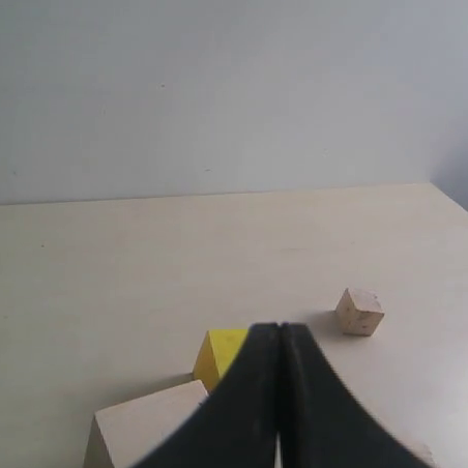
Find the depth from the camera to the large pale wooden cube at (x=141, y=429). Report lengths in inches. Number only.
13.6
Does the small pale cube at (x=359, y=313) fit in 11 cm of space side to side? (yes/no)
Yes.
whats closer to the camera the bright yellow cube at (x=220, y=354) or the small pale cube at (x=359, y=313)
bright yellow cube
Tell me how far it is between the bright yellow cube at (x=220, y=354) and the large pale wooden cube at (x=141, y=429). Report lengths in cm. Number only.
10.7
